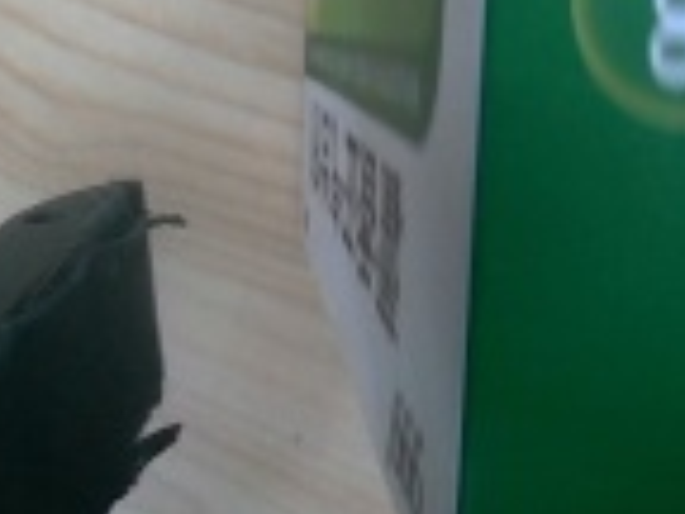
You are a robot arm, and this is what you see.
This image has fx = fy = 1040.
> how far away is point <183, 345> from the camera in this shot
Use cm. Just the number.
21.4
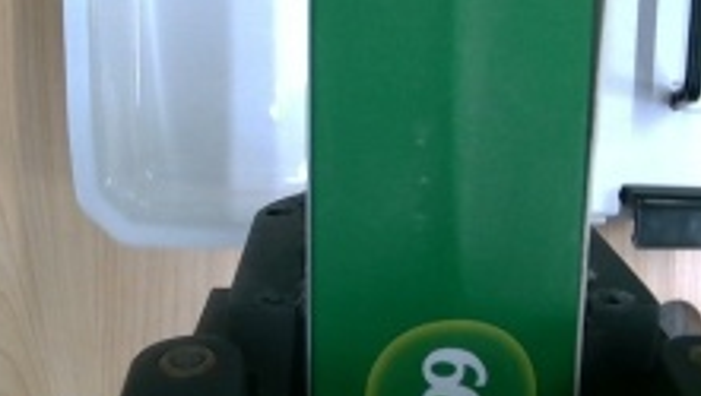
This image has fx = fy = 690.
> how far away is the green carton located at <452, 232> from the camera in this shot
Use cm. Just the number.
7.1
